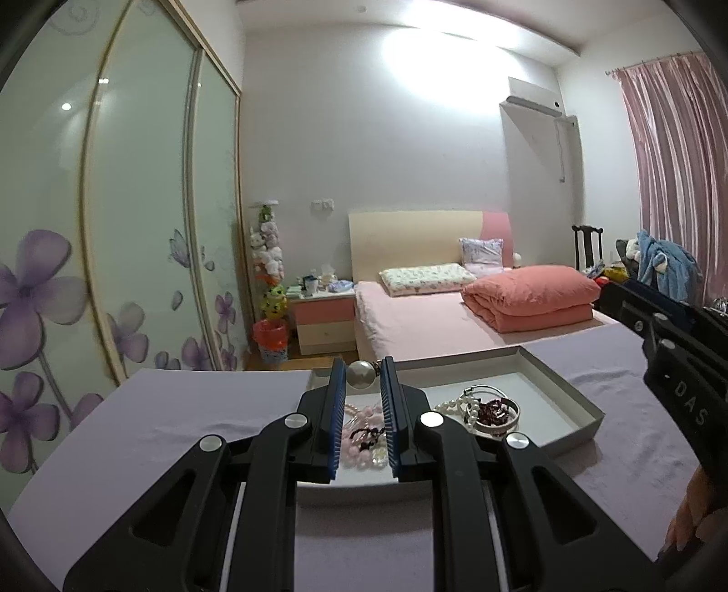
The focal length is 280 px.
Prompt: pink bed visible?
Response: yes

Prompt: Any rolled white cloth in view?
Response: no

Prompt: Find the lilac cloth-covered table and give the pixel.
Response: 190,423

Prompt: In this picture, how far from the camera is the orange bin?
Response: Roughly 1877 millimetres from the viewpoint.

